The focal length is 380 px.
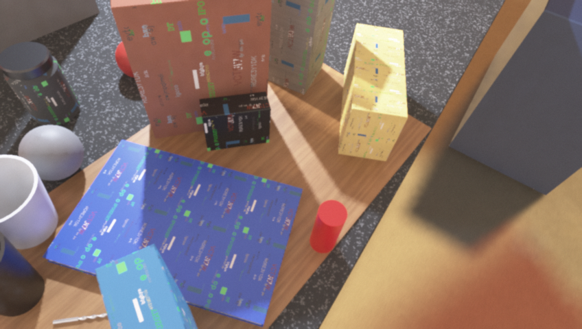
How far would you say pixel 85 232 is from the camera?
424 millimetres

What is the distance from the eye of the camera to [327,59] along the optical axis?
64.8cm

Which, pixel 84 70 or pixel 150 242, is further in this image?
pixel 84 70

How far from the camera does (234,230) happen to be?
1.445 ft

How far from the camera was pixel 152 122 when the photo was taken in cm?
49.4

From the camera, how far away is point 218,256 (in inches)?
16.59

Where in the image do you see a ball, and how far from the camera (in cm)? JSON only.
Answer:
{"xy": [52, 151], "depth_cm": 42.8}

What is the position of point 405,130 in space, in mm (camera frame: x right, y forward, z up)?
(172, 568, 51)

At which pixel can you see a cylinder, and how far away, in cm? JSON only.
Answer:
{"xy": [327, 225], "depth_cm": 38.8}

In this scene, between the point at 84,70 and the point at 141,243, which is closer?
the point at 141,243

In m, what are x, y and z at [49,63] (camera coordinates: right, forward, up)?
(-0.294, 0.461, 0.123)

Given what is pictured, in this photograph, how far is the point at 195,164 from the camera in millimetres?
488

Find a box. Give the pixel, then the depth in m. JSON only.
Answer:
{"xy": [236, 120], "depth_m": 0.479}

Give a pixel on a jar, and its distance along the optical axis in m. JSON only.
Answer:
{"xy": [39, 83], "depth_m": 0.459}

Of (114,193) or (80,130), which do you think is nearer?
(114,193)

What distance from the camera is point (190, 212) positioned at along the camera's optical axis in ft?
1.47

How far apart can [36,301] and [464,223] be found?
137.9 cm

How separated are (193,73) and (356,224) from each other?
0.27 metres

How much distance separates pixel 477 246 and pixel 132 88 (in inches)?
50.41

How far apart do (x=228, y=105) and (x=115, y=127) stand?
17.8 cm

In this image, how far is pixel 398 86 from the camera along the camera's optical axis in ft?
1.59
